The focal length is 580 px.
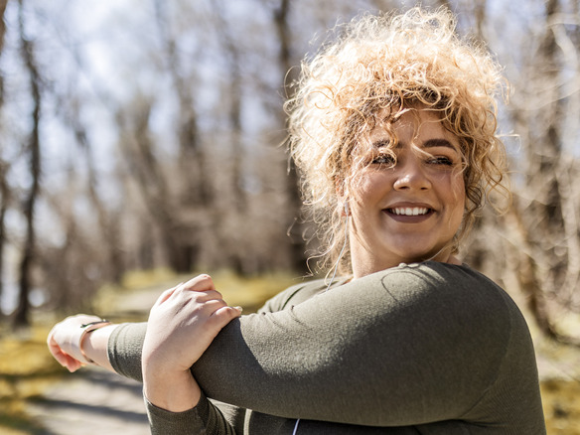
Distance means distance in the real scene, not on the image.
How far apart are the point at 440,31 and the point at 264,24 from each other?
14.5m

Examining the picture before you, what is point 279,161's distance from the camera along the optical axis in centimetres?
1615

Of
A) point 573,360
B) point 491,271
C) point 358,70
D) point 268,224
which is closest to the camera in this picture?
point 358,70

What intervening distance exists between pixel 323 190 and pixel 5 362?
25.1 ft

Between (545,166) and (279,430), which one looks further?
(545,166)

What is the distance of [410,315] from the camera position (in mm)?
1015

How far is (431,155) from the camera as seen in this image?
1253mm

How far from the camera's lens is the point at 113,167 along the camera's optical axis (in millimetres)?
22417

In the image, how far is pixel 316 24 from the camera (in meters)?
12.2

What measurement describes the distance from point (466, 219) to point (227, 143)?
57.0ft

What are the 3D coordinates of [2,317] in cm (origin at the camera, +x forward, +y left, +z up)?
(976, 480, -167)

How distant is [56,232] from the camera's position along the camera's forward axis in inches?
447

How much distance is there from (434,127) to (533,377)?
551 millimetres

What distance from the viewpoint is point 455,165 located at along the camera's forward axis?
50.9 inches

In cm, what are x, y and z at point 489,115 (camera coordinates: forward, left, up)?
(142, -49, 25)

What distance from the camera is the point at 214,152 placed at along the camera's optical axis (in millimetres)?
19625

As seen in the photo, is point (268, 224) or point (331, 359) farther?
point (268, 224)

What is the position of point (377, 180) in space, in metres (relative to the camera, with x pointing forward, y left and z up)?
(1.28, -0.20, 0.08)

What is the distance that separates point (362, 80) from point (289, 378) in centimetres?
69

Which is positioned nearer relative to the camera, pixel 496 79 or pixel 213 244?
pixel 496 79

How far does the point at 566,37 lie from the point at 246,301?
389 inches

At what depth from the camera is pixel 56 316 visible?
11771mm

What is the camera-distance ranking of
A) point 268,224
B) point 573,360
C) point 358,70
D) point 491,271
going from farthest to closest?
1. point 268,224
2. point 491,271
3. point 573,360
4. point 358,70
